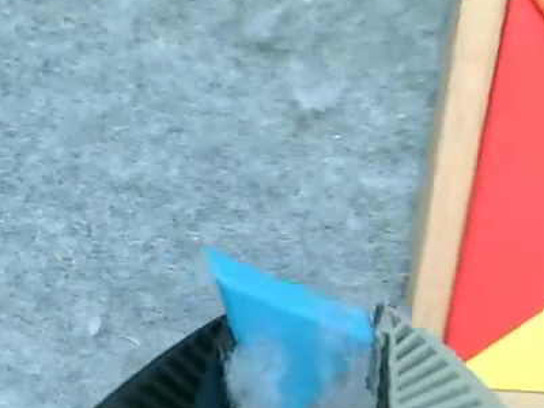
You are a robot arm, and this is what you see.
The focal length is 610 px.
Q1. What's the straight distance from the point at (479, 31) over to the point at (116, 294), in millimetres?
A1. 112 millimetres

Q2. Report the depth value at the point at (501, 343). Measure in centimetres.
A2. 15.7 centimetres

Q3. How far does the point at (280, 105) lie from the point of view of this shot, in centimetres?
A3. 15.0 centimetres

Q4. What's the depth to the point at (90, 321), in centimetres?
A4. 17.1 centimetres

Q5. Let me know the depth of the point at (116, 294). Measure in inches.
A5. 6.6 inches

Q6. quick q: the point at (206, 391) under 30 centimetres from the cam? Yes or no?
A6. yes

